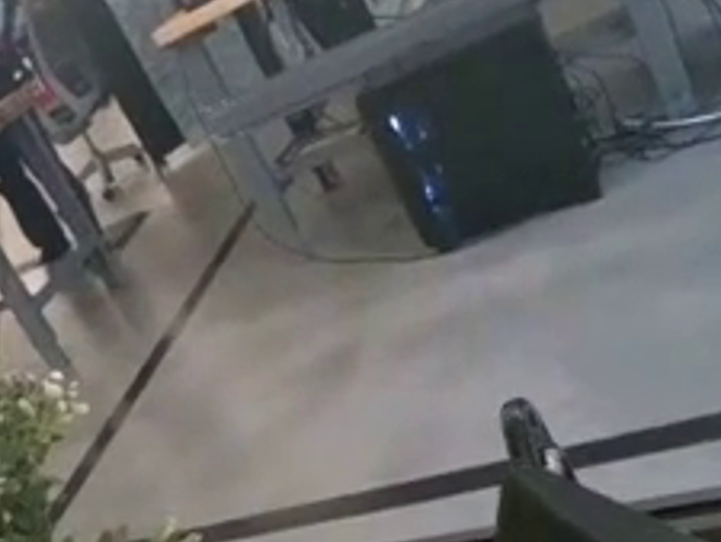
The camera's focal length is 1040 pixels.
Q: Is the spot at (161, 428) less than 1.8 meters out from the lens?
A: No
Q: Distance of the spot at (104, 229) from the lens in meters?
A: 3.22 meters
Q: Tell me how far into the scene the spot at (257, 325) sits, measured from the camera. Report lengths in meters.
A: 2.54 meters
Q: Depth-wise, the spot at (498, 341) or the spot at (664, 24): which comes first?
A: The spot at (498, 341)
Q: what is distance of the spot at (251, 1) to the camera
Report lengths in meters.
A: 2.39 meters
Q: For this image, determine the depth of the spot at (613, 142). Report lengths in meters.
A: 2.41 meters
